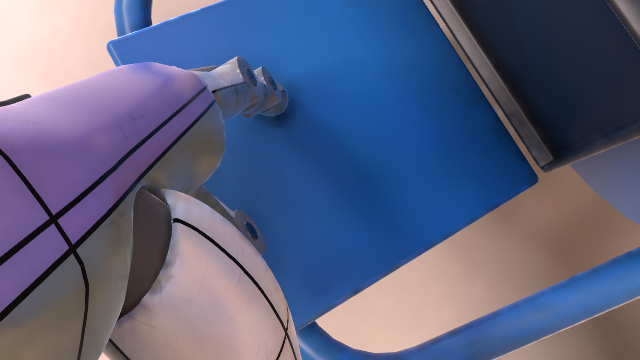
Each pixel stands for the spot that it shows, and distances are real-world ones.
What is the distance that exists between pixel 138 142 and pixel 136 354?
0.034 meters

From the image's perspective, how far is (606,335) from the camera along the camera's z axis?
49.4cm

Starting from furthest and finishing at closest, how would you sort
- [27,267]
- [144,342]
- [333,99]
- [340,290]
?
[333,99] > [340,290] > [144,342] > [27,267]

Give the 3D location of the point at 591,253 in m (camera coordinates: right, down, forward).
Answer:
(0.225, 0.061, 0.470)

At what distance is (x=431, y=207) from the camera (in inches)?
9.34

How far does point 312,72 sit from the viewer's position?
9.57 inches

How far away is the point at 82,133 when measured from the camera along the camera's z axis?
8.2 cm

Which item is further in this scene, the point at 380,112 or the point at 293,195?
the point at 380,112

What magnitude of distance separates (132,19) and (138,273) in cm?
18.0

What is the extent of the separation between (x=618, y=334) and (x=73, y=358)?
0.527m

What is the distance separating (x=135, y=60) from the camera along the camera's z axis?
22.5 cm

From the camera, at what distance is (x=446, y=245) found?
457 millimetres

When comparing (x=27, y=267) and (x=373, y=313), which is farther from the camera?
(x=373, y=313)

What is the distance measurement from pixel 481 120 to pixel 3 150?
0.720 ft

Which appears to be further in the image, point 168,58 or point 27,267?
point 168,58

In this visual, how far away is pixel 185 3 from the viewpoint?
38.8cm

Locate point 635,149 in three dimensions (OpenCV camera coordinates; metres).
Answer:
(0.104, -0.010, 0.187)

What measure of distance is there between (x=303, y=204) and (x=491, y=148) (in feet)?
0.299

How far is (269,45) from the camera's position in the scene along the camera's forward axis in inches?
9.52

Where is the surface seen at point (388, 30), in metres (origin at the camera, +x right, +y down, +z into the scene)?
(0.031, -0.068, 0.259)

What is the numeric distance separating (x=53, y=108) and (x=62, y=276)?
33 mm

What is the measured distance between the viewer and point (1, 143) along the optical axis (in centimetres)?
6.9

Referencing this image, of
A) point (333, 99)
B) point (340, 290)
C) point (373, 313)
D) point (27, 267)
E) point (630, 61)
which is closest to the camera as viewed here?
point (27, 267)
